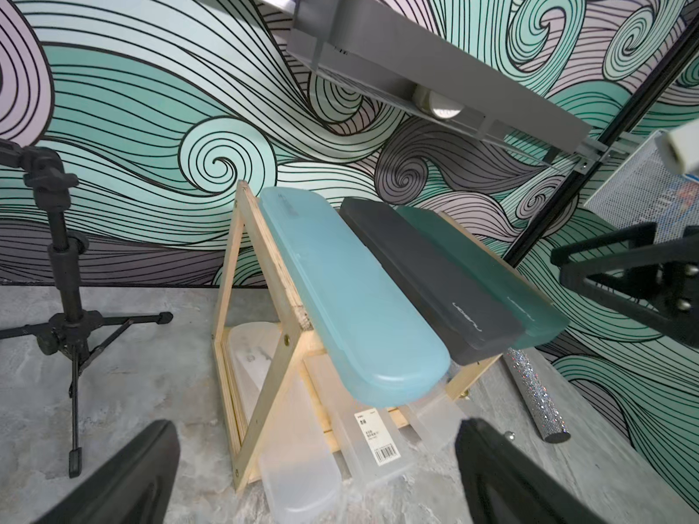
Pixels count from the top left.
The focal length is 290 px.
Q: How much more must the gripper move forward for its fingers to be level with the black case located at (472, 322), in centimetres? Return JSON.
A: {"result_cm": 12.6}
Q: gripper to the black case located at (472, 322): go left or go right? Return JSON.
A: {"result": "right"}
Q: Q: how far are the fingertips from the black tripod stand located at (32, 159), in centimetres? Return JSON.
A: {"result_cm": 24.8}
